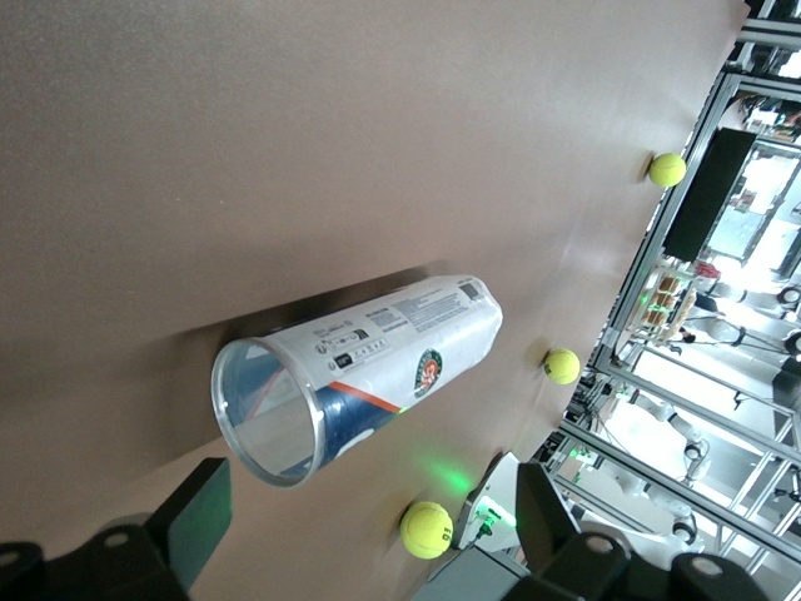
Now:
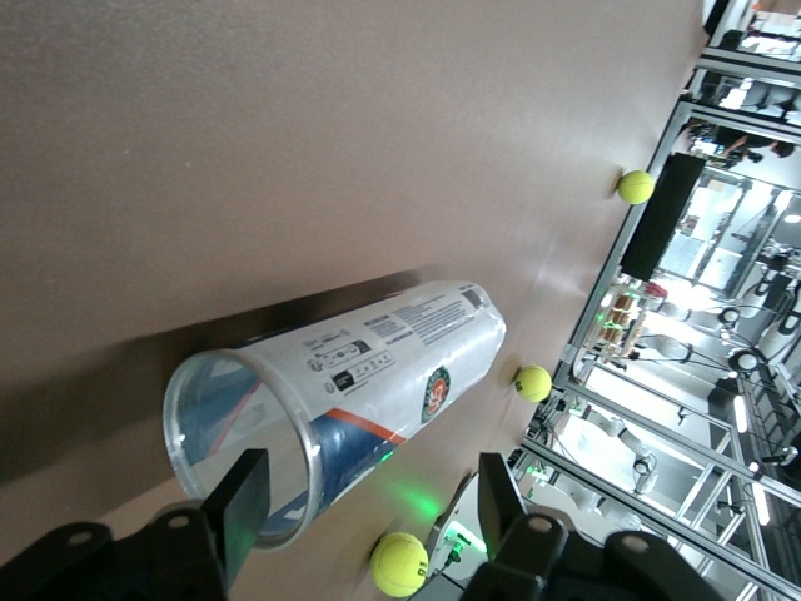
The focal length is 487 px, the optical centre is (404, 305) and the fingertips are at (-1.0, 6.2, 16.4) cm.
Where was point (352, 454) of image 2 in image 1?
[350, 417]
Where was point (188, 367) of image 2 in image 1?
[227, 351]
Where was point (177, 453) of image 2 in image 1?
[222, 416]
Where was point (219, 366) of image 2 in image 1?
[252, 350]
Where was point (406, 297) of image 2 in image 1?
[407, 291]
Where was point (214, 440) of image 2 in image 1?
[251, 407]
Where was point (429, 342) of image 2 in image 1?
[422, 329]
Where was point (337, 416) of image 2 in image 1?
[337, 387]
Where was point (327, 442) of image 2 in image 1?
[328, 407]
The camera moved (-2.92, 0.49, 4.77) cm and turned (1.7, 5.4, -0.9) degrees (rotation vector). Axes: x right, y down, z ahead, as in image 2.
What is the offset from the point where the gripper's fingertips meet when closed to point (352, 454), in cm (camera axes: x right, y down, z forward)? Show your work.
Same point in image 1: (350, 417)
Lens distortion: small
Corrected for the turn = (350, 417) rotated by (-1.7, -5.4, 0.9) degrees = (300, 433)
Shift in x = 300 − 352 = -52 px
Pixels from centre = 300 − 404 = -104 px
Depth = (focal length × move right − pixels from centre × move ahead) / shift = (487 × (-2.92) − (-104) × 4.77) / (-52) = (-1422.04 − (-496.08)) / (-52) = -925.96 / (-52) = 17.8 cm
Right of the camera = (x − centre x) × depth / focal length = (352 − 404) × 17.8 / 487 = -1.9 cm
Down from the camera = (y − centre y) × depth / focal length = (454 − 305) × 17.8 / 487 = 5.4 cm
Offset = (right, down, depth) − fingertips = (-1.9, 5.4, 17.8) − (-1.0, 6.2, 16.4) = (-0.9, -0.8, 1.4) cm
Is that point where the fingertips would close? maybe
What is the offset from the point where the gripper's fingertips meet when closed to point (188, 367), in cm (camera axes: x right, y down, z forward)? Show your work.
Same point in image 1: (227, 351)
Lens distortion: small
Corrected for the turn = (227, 351) rotated by (-1.7, -5.4, 0.9) degrees = (171, 365)
Shift in x = 171 − 188 = -17 px
Pixels from centre = 171 − 404 = -233 px
Depth = (focal length × move right − pixels from centre × move ahead) / shift = (487 × (-2.92) − (-233) × 4.77) / (-17) = (-1422.04 − (-1111.41)) / (-17) = -310.63 / (-17) = 18.3 cm
Right of the camera = (x − centre x) × depth / focal length = (188 − 404) × 18.3 / 487 = -8.1 cm
Down from the camera = (y − centre y) × depth / focal length = (367 − 305) × 18.3 / 487 = 2.3 cm
Offset = (right, down, depth) − fingertips = (-8.1, 2.3, 18.3) − (-1.0, 6.2, 16.4) = (-7.1, -3.9, 1.9) cm
Is that point where the fingertips would close? no
